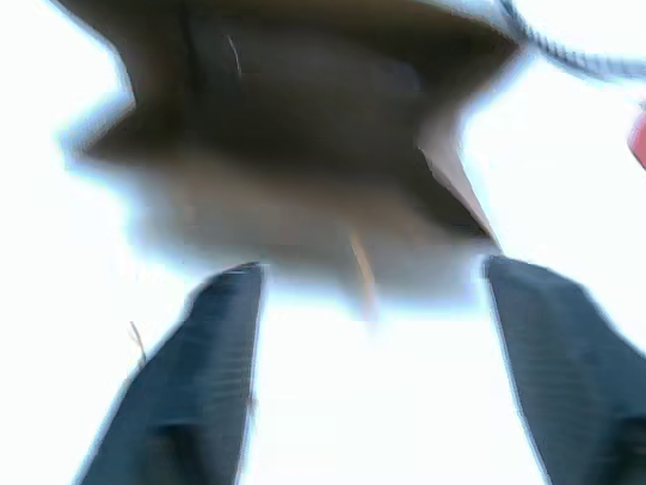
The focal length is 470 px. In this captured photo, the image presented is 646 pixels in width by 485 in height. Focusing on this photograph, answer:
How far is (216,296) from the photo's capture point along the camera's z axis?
0.271ft

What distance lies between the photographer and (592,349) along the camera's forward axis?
0.222 ft

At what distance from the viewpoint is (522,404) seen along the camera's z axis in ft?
0.269

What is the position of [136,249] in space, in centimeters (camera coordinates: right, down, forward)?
(-7.7, 0.3, 19.5)

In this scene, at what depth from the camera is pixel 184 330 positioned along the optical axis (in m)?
0.074

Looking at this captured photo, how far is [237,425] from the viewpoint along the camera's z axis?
75 mm

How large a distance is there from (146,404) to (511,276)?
0.215 ft

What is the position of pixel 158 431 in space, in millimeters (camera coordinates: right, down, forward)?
(-21, 24, 62)

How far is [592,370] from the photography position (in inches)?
2.58

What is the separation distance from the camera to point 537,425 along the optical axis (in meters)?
0.076

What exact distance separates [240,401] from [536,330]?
5.0 centimetres

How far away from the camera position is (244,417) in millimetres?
80

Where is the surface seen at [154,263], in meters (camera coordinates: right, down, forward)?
(-0.067, 0.008, 0.190)

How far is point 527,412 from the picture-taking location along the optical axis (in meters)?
0.080
